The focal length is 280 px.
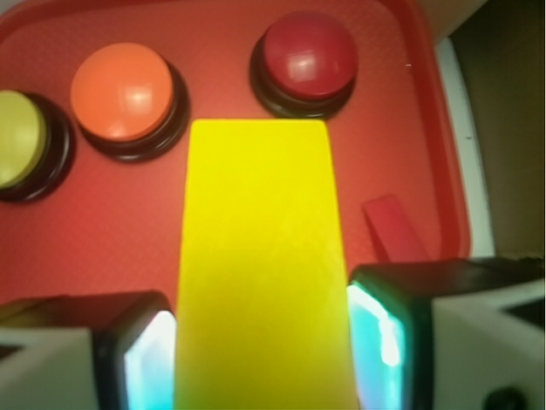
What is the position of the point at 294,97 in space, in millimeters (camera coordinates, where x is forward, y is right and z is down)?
(207, 26, -82)

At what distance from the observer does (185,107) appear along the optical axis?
0.698ft

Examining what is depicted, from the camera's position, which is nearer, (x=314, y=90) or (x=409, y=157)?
(x=314, y=90)

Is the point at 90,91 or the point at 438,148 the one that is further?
the point at 438,148

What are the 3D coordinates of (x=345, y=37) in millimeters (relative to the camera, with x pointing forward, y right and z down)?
(204, 64, -129)

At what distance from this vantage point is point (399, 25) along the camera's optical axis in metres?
0.248

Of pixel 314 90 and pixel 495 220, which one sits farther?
pixel 495 220

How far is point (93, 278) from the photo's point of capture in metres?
0.207

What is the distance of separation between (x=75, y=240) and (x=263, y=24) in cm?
23.6

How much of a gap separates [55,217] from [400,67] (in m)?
0.317

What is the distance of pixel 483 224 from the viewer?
0.800ft

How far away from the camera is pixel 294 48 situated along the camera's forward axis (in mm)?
198

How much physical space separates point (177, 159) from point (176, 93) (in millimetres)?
49

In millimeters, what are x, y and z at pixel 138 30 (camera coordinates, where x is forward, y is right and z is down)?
(228, -102, -152)

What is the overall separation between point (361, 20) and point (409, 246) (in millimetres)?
206

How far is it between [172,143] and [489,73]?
0.913ft

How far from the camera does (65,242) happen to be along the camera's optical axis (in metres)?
0.208

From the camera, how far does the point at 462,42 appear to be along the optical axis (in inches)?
9.62

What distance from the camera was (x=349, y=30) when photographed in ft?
0.801

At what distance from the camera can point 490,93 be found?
9.00 inches

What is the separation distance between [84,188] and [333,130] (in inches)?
8.06
